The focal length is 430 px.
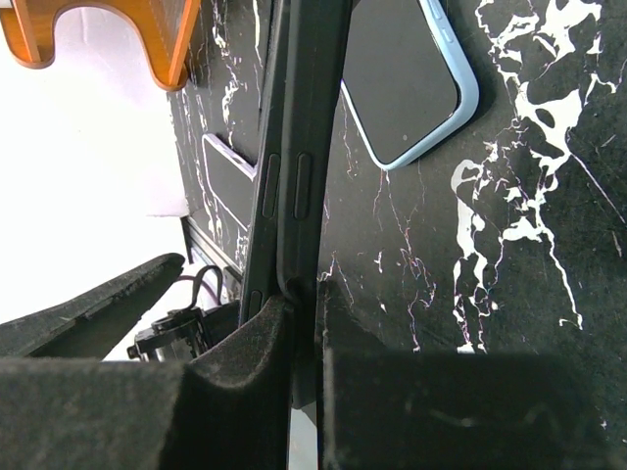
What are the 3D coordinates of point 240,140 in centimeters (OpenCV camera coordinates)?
(-7.5, -9.8, 44.5)

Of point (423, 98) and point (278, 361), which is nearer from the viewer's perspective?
point (278, 361)

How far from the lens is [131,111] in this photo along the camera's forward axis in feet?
2.172

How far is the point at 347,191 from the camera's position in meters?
0.299

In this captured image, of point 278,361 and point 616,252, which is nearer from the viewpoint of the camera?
point 278,361

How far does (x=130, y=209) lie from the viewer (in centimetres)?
70.6

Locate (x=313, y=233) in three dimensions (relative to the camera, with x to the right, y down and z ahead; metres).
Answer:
(0.000, 0.000, 0.113)

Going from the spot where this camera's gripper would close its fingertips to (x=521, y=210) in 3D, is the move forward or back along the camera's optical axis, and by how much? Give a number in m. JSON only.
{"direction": "forward", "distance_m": 0.034}

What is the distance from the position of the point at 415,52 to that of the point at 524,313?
0.134m

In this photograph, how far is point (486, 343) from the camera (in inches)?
8.74

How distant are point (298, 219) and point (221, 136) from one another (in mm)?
406

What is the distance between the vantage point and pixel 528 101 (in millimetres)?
167

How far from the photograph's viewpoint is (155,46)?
522 mm

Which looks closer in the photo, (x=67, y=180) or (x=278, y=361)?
(x=278, y=361)

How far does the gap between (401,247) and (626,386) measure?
0.134m

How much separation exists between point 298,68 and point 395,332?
0.770 ft

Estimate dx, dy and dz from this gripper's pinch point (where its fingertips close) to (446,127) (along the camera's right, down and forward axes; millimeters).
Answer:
(63, -69, 45)

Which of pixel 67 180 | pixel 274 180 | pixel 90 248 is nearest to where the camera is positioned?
pixel 274 180

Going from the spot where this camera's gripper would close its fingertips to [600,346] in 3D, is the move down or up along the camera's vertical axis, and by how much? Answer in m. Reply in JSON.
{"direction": "down", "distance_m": 0.026}

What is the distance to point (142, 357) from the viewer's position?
1.504ft

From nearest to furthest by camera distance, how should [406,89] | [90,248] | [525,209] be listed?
[525,209], [406,89], [90,248]

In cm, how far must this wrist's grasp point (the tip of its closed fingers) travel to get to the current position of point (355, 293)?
18.1

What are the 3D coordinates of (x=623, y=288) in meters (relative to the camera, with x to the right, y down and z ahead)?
(0.117, 0.020, 0.154)

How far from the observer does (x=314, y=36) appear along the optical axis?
3.53 inches

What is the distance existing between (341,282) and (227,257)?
0.297 metres

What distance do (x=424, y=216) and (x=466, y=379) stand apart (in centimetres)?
21.2

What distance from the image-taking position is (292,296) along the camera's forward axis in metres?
0.118
